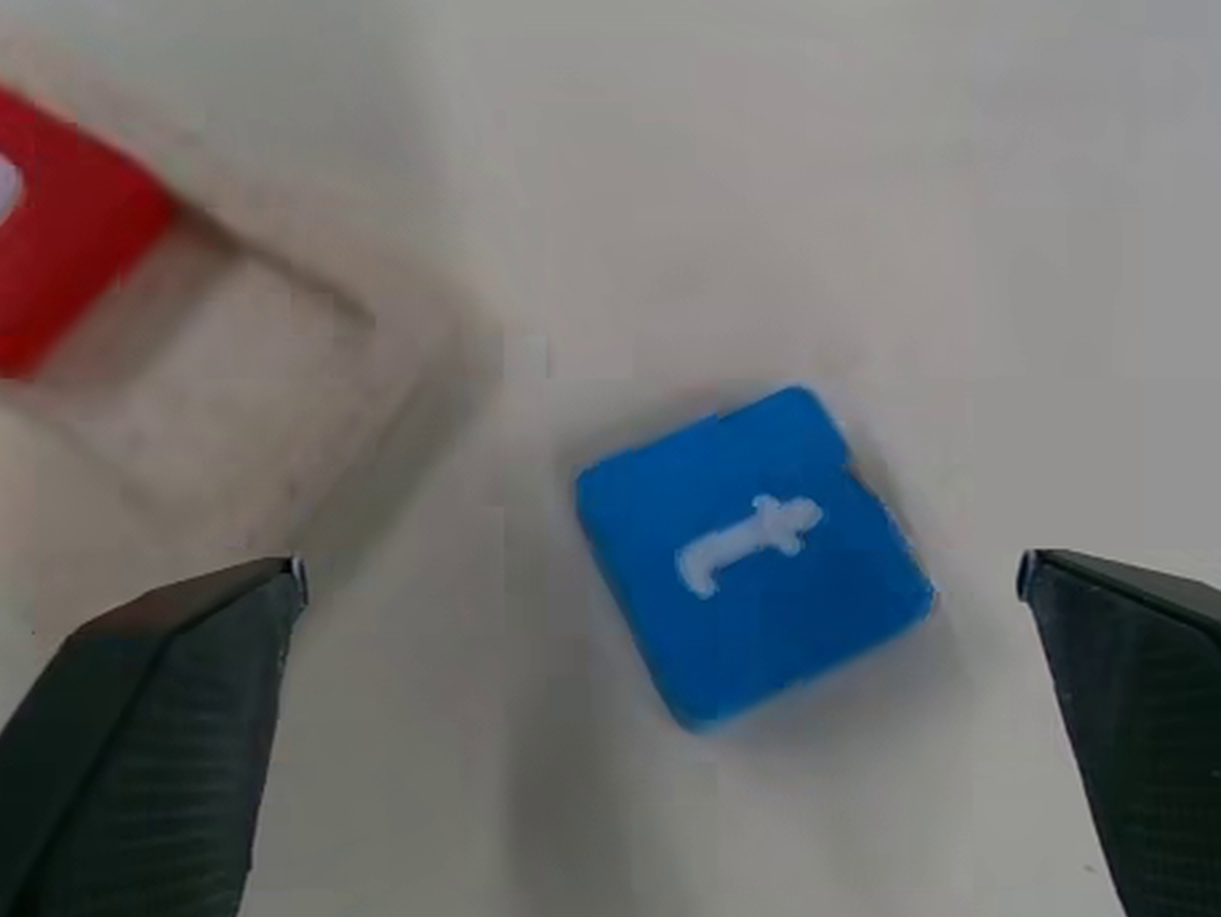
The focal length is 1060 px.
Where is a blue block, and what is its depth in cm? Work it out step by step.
Pixel: (753, 566)
Endpoints: (691, 424), (813, 676)
Size in pixels = √((813 - 691)² + (676 - 424)²) = 280 px
True size ≈ 3.5 cm
Depth = focal length × true size / size in pixels = 1060 × 3.5 / 280 = 13.2 cm
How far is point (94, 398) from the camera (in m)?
0.142
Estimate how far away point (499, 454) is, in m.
0.144
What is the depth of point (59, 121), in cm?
15.5
